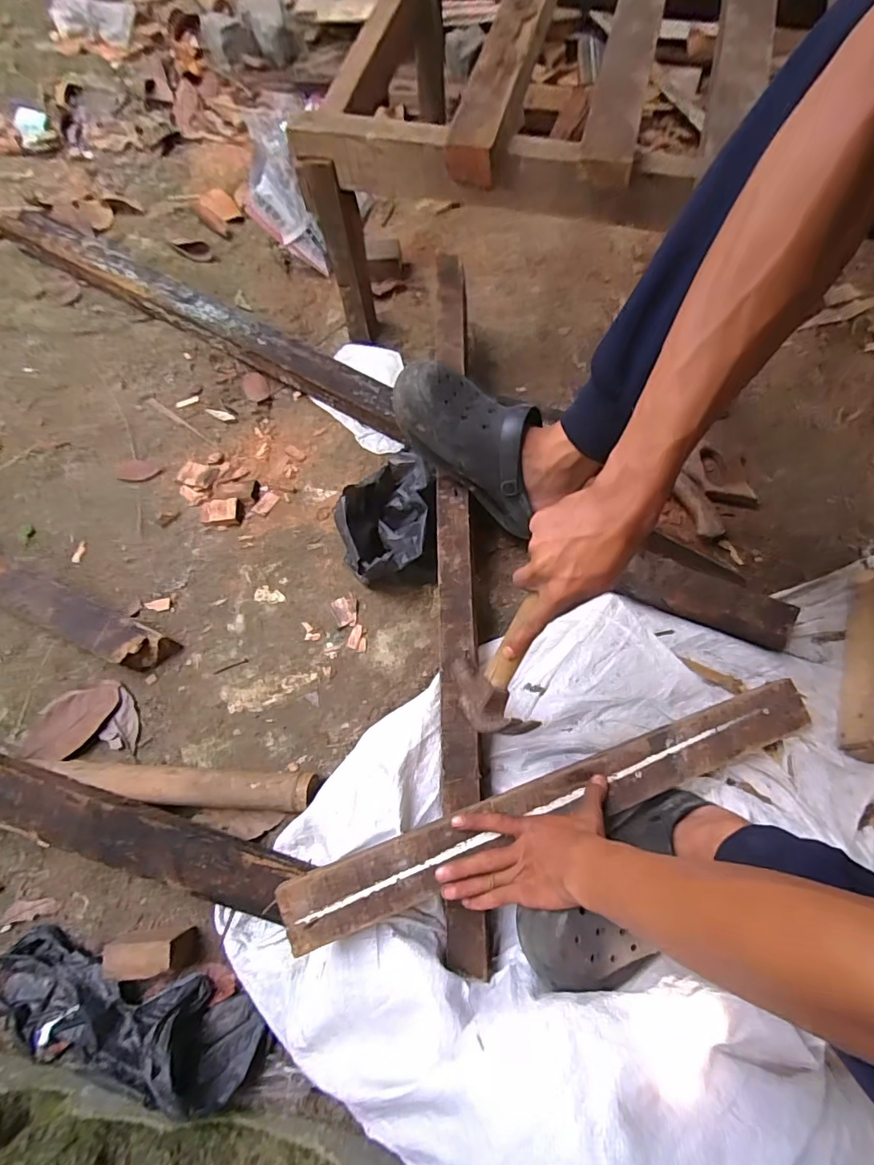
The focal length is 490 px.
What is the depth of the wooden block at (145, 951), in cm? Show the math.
Edge pixels: (102, 968), (202, 946)
True size ≈ 11.3 cm
Apparent size = sqrt((202 - 102)^2 + (968 - 946)^2) = 102 px
Distance = focal length * true size / apparent size = 490 * 11.3 / 102 = 54.3 cm
